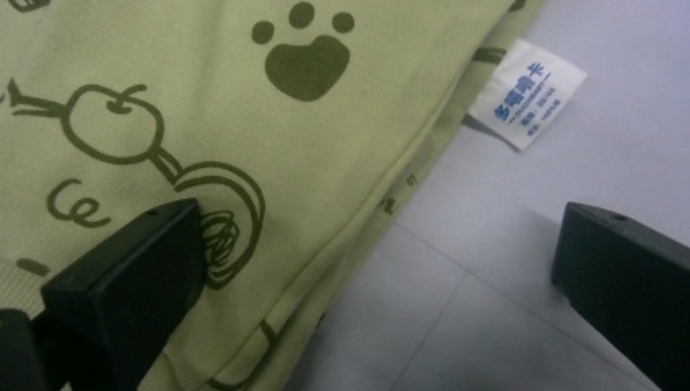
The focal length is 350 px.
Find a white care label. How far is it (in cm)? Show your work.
Location: (536, 82)
Endpoints: (498, 134), (553, 55)
Size in the image = sqrt((553 - 498)^2 + (134 - 55)^2) = 96 px
Physical size ≈ 2.7 cm
Depth = focal length * physical size / size in the image = 350 * 2.7 / 96 = 9.8 cm
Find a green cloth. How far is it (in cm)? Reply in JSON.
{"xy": [272, 109], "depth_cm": 8.9}
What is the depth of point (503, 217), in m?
0.103
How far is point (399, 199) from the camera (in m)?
0.098
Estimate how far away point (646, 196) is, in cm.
9.9
